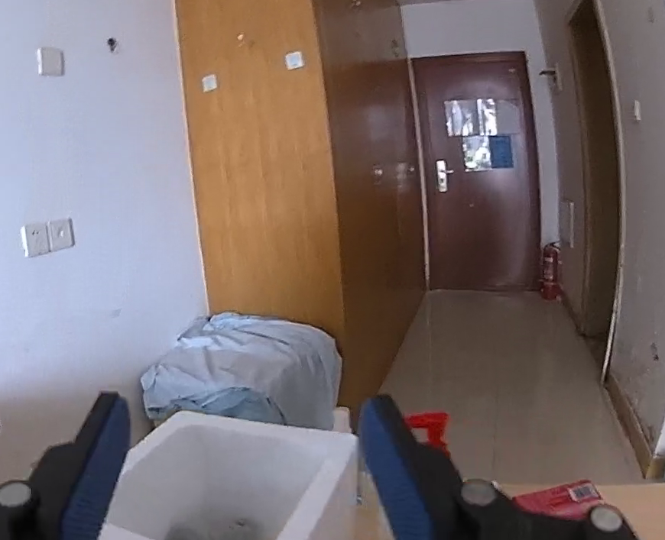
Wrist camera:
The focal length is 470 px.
Q: Which sits in front relative to the camera, point (484, 234) or point (535, 362)?
[A] point (535, 362)
[B] point (484, 234)
A: [A]
Q: How far into the scene is point (232, 379), counting from the camera?
[A] 1.40m
[B] 0.72m
A: [A]
Q: distance camera point (562, 56)
[A] 2.79m
[B] 1.28m
A: [A]
Q: How much distance separates the camera from point (315, 367)?
[A] 5.64m
[B] 3.01m
[C] 1.61m
[D] 10.55m
A: [C]
Q: Checking: how far is point (324, 504) from my camera right now?
[A] 0.47m
[B] 1.26m
[C] 0.28m
[D] 0.77m
A: [C]
